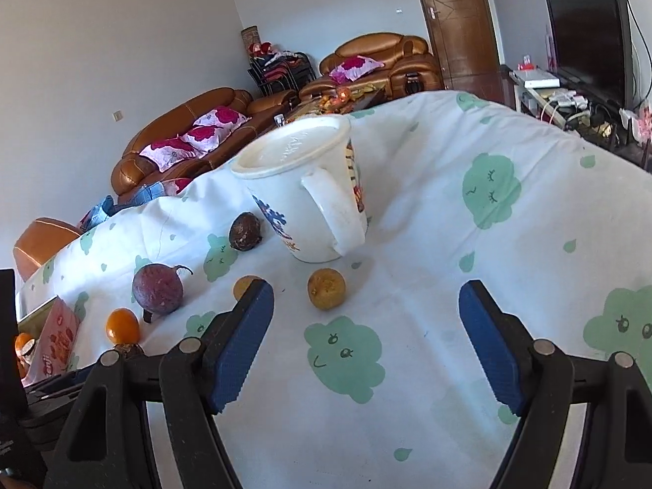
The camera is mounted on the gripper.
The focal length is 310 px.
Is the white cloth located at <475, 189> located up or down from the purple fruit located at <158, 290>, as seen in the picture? up
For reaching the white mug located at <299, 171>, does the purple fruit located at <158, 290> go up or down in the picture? up
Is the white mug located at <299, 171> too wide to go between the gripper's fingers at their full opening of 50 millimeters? Yes
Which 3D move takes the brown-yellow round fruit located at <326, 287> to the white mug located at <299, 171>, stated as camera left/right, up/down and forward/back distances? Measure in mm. left: 18; up: 76; forward: 2
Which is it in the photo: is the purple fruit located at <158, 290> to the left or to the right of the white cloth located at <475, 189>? left
